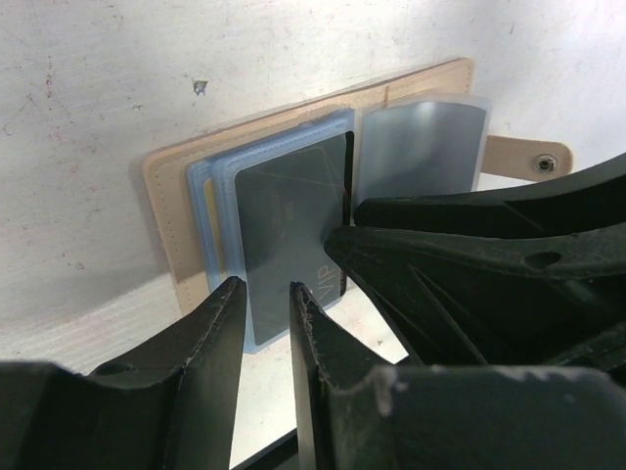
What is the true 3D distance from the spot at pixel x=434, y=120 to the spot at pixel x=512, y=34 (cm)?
I get 6.6 cm.
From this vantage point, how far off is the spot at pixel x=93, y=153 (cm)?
11.9 cm.
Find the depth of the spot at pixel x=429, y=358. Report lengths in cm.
Maybe 16.3 cm.
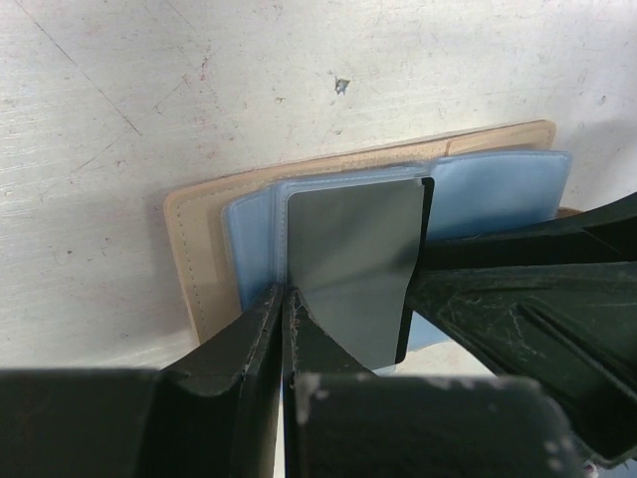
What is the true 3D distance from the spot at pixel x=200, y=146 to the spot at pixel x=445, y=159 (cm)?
I get 8.9 cm.
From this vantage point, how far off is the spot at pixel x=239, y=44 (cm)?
11.3 cm.
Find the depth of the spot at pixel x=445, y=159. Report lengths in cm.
Maybe 16.1 cm.
